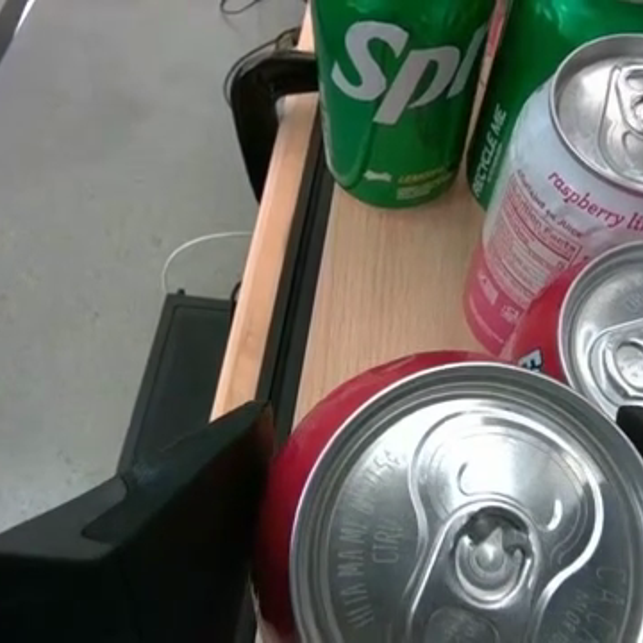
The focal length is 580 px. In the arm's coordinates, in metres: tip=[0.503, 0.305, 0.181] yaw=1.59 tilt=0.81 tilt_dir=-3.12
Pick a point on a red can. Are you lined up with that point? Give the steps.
Red can: pixel (468, 509)
Spot straight below the gripper: (446, 427)
Offset right in the picture ≈ 0.001 m
Offset up in the picture ≈ -0.019 m
Picture right, in the arm's axes = (cos(yaw), sin(yaw)) = (cos(1.59), sin(1.59)) = (-0.019, 1.000)
Picture up, in the arm's axes = (-sin(yaw), cos(yaw)) = (-1.000, -0.019)
Move = offset right * picture right + offset up * picture up = 0.001 * (-0.019, 1.000) + (-0.019) * (-1.000, -0.019) = (0.019, 0.001) m
Goal = tip + move = (0.503, 0.305) + (0.019, 0.001) = (0.522, 0.306) m
Distance to move = sqrt(0.019^2 + 0.001^2) = 0.019 m
Lined up (within 0.02 m)? 0.019 < 0.02, so yes
